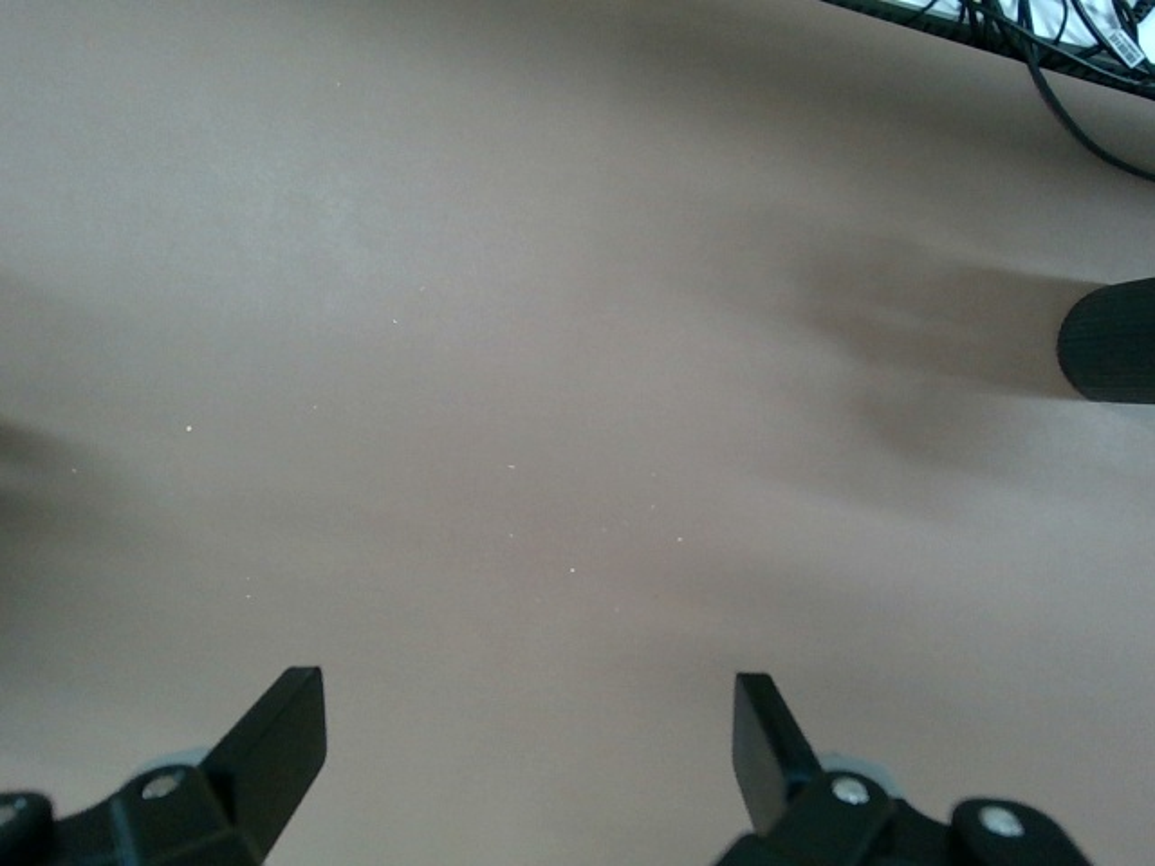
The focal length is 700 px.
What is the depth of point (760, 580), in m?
0.582
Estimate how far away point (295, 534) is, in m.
0.578
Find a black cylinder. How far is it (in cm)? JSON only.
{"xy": [1108, 329], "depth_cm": 50.2}
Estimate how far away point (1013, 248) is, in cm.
55.6
